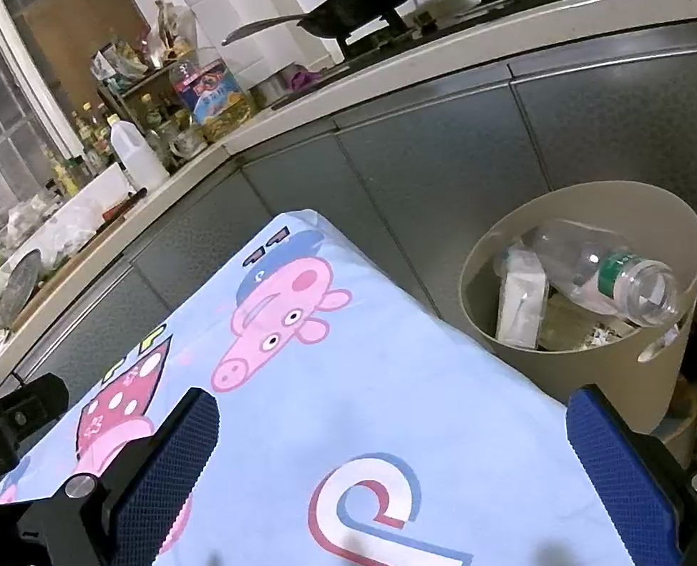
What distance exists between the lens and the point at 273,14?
4.042ft

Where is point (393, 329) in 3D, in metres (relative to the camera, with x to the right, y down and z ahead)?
(0.035, 0.035, 0.336)

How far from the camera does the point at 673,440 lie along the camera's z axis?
36.3cm

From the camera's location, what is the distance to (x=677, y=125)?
396 mm

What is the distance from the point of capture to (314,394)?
33.4cm

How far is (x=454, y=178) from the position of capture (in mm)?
705

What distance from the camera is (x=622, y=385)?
274mm

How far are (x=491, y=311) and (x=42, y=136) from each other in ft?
5.633

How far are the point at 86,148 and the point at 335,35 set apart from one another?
1034 mm

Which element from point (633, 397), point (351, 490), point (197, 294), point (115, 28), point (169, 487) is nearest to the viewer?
point (169, 487)

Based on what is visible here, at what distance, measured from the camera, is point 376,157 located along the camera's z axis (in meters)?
0.788

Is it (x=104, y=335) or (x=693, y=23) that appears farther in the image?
(x=104, y=335)

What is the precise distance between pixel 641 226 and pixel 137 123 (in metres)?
1.432

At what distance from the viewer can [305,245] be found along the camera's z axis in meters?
0.531

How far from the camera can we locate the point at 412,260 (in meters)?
0.935

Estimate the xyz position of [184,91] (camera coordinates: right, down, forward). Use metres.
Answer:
(-0.507, -0.571, 1.175)

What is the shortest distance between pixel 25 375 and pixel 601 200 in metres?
1.087

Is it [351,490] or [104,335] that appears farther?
[104,335]

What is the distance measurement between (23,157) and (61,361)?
99.3 cm

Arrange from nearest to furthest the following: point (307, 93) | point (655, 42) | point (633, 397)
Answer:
point (633, 397) → point (655, 42) → point (307, 93)

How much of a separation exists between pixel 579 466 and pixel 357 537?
13.1 cm

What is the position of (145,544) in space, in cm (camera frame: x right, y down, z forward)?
(-4.3, 5.4, 7.3)

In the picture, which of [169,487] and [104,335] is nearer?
[169,487]
